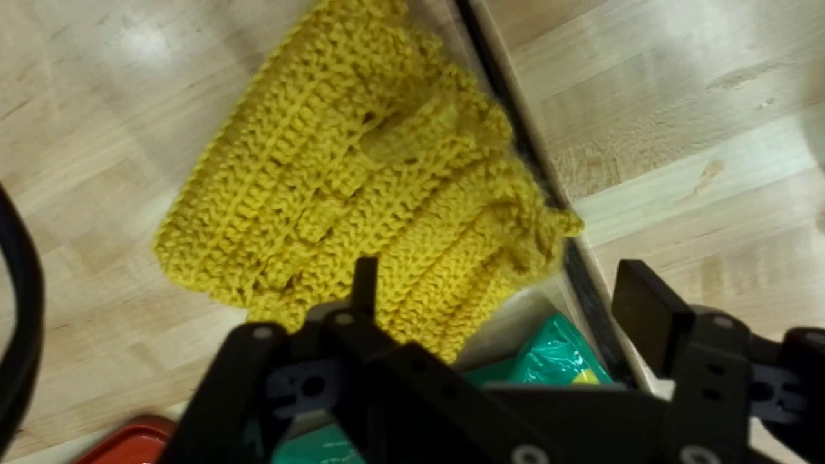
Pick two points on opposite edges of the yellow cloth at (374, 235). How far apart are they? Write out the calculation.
Physical size ~ 16.1 cm
Edges: (246, 95), (467, 337)
Size in the image = sqrt((467 - 246)**2 + (337 - 95)**2) = 328 px
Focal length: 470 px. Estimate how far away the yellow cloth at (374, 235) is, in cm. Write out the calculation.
Distance = focal length * physical size / size in the image = 470 * 16.1 / 328 = 23.1 cm
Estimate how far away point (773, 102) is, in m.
0.209
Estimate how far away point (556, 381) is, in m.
0.237
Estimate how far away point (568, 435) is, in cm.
8.4
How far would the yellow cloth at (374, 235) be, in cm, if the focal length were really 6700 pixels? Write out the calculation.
Distance = focal length * physical size / size in the image = 6700 * 16.1 / 328 = 328.9 cm
